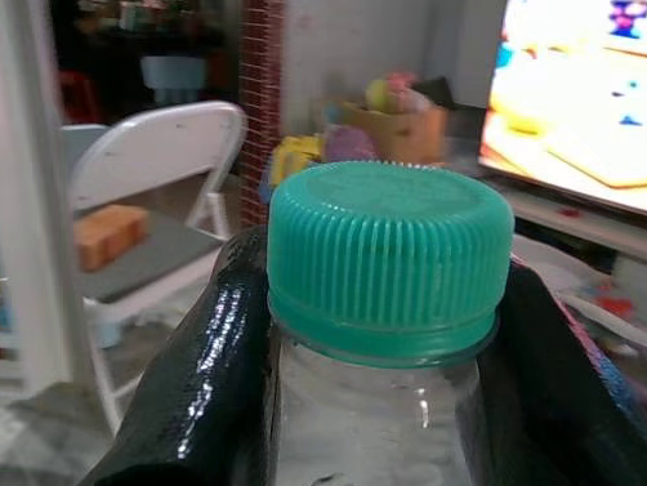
How far is the spot at pixel [48, 261] from where the picture was taken? It's about 84 cm away.
I want to know how far the spot at pixel [121, 298] is from the camera. That's 99 cm.
Can you tell how far the spot at pixel [213, 280] is from the camera? The depth is 8 cm.
Compute the depth difference, the spot at pixel [52, 173] minus the spot at pixel [360, 351]. Depth difference is 73 cm.
